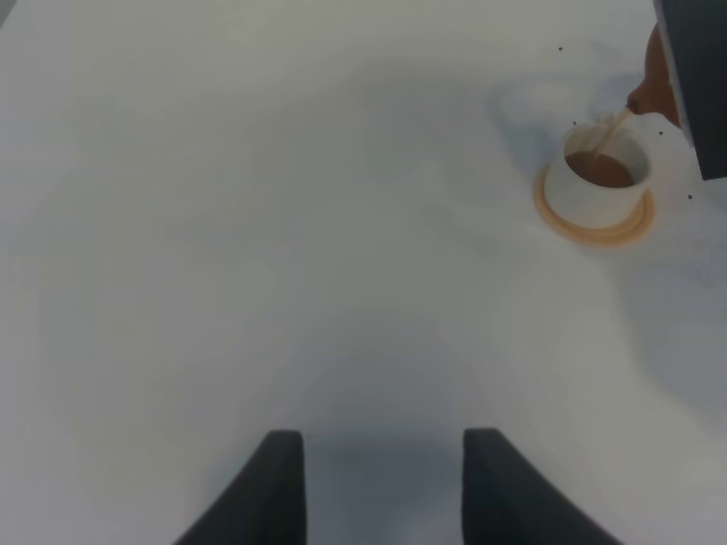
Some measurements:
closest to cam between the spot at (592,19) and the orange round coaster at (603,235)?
Pretty sure it's the orange round coaster at (603,235).
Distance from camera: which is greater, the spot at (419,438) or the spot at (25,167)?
The spot at (25,167) is deeper.
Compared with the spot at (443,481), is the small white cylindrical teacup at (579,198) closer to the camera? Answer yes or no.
No
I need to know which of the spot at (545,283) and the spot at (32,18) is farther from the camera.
The spot at (32,18) is deeper.
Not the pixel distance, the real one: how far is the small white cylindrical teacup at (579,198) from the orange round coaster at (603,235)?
~3.2 cm
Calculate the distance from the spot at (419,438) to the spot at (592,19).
Somewhere around 34.9 cm.
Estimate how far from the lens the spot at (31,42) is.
Looks like 49.9 cm.
